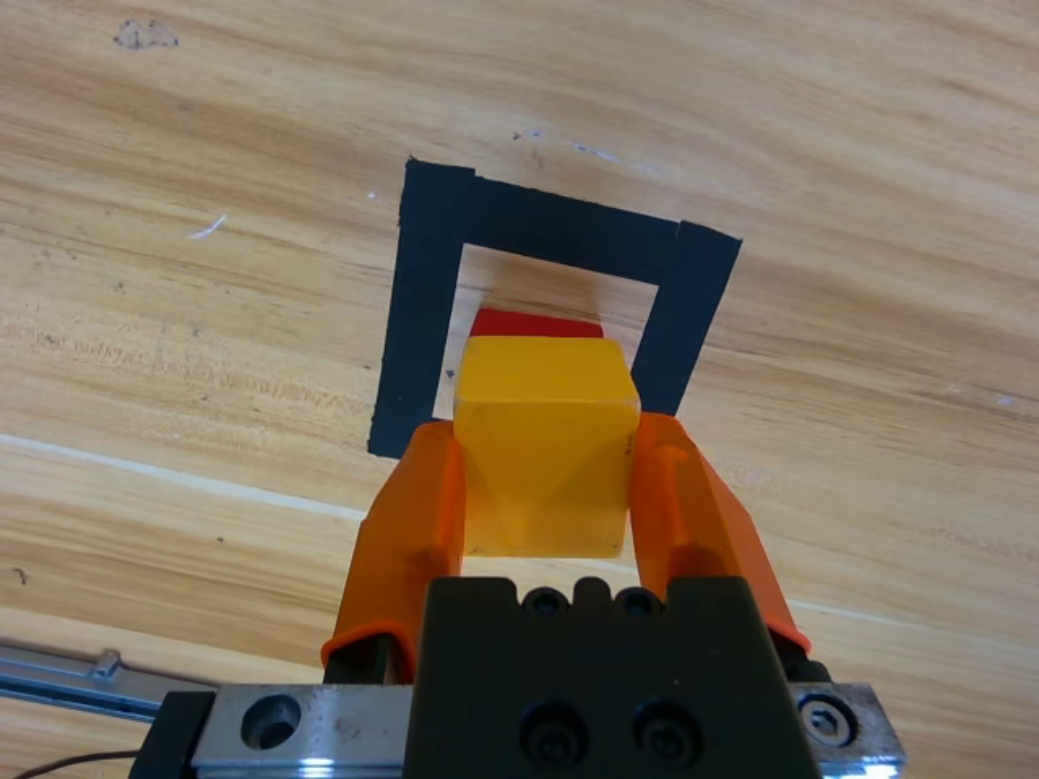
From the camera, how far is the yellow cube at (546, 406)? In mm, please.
The camera is 131 millimetres from the yellow cube at (546, 406).
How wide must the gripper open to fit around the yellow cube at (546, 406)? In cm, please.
roughly 3.6 centimetres
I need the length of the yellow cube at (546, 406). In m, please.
About 0.052 metres, I think.
